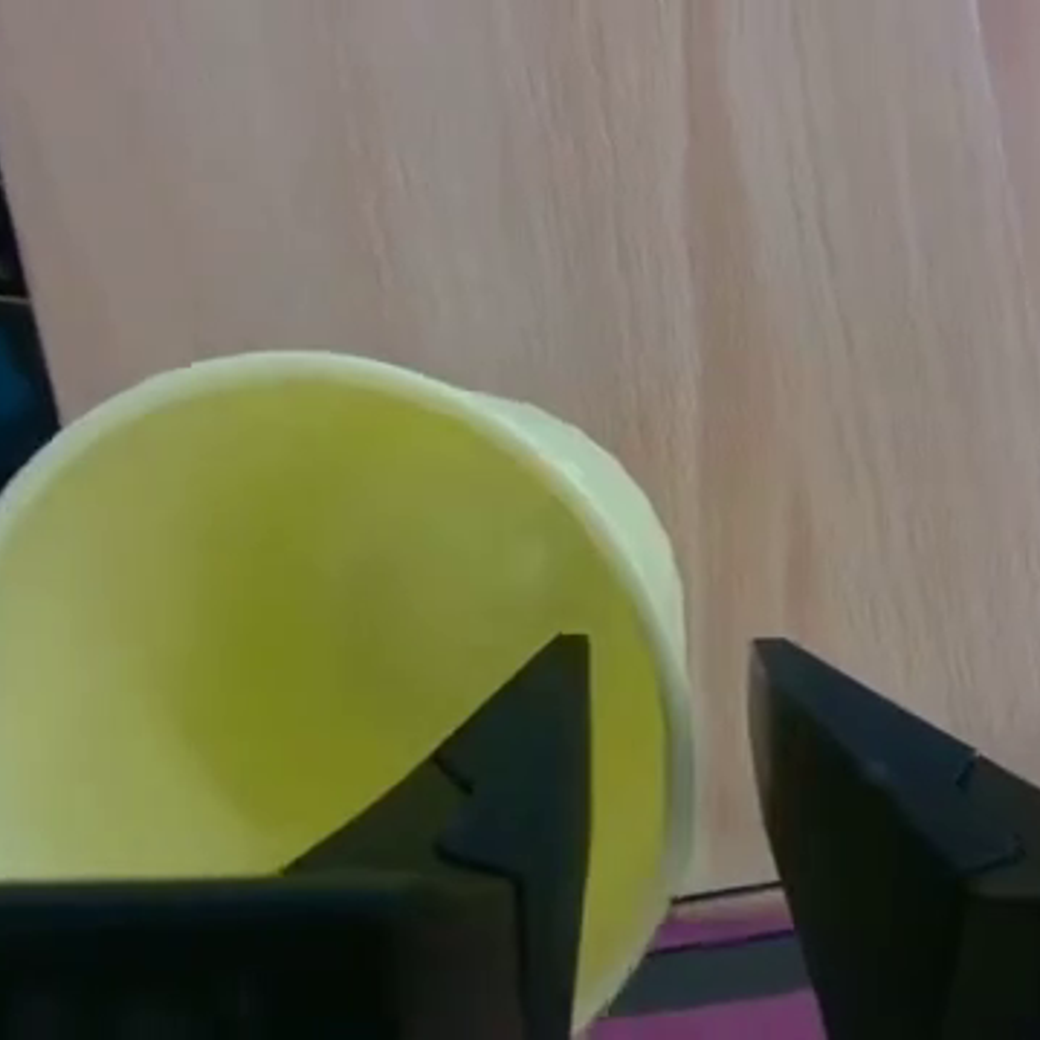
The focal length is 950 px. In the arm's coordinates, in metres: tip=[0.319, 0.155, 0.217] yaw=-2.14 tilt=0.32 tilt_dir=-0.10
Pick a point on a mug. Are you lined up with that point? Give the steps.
Mug: pixel (262, 635)
Spot straight below the gripper: (721, 583)
Gap right in the image ≈ -0.069 m
Gap up in the image ≈ -0.002 m
Image right, in the arm's axes = (cos(yaw), sin(yaw)) = (cos(-2.14), sin(-2.14)) = (-0.539, -0.842)
Image up, in the arm's axes = (-sin(yaw), cos(yaw)) = (0.842, -0.539)
Move = gap right × image right + gap up × image up = -0.069 × (-0.539, -0.842) + (-0.002) × (0.842, -0.539) = (0.036, 0.059) m
New position = tip + move = (0.319, 0.155) + (0.036, 0.059) = (0.355, 0.214) m
Length of the move = √(0.036² + 0.059²) = 0.069 m
Lined up (within 0.02 m)? 0.069 ≥ 0.02, so no
